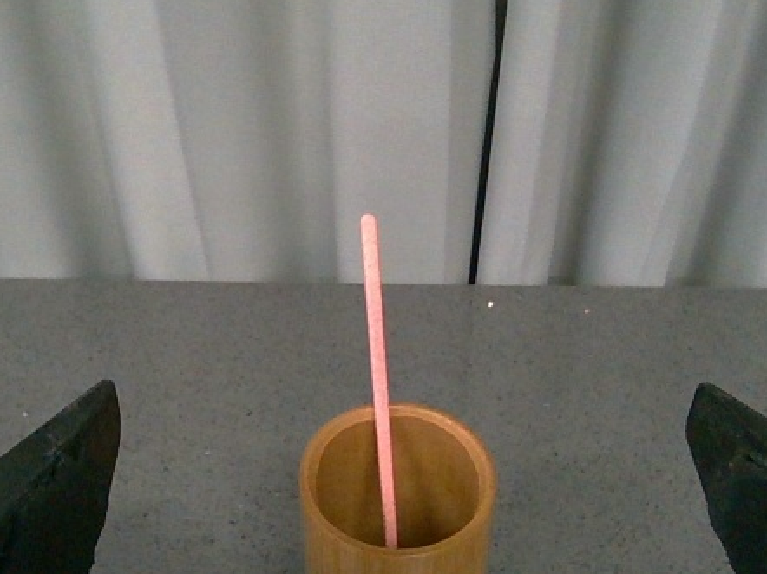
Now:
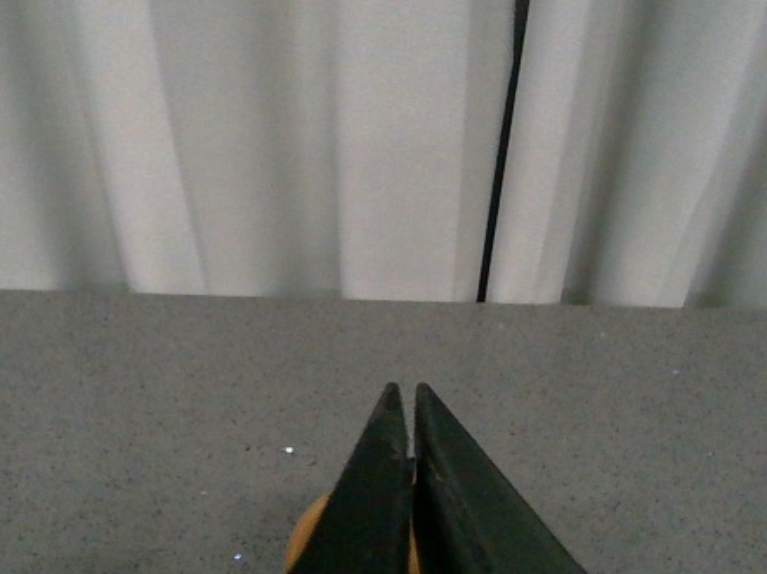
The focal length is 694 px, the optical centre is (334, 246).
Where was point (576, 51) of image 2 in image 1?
[552, 39]
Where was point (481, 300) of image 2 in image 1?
[472, 282]
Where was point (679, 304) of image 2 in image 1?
[660, 283]
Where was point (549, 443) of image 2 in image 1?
[534, 406]
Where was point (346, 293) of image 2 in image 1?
[342, 277]
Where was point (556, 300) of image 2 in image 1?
[542, 282]
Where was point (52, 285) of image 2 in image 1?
[63, 273]
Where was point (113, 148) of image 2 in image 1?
[121, 139]
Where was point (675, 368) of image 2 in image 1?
[655, 340]
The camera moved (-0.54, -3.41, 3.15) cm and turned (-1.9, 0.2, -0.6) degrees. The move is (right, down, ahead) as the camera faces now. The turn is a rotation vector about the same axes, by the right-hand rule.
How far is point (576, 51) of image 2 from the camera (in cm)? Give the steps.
In image 1: (552, 39)
Lens distortion: small
Without the rotation = (552, 39) rotated by (1.9, -0.2, 0.6) degrees = (554, 16)
Shift in y = 16 − 51 = -35 px
Pixels from centre = 16 − 246 = -230 px
Depth = (focal length × move down − pixels from centre × move ahead) / shift = (694 × (-3.41) − (-230) × 3.15) / (-35) = (-2366.54 − (-724.5)) / (-35) = -1642.04 / (-35) = 46.9 cm
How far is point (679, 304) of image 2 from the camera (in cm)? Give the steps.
In image 1: (660, 283)
Lens distortion: small
Without the rotation = (660, 283) rotated by (1.9, -0.2, 0.6) degrees = (656, 263)
Shift in y = 263 − 304 = -41 px
Pixels from centre = 263 − 246 = 17 px
Depth = (focal length × move down − pixels from centre × move ahead) / shift = (694 × (-3.41) − 17 × 3.15) / (-41) = (-2366.54 − 53.55) / (-41) = -2420.09 / (-41) = 59.0 cm
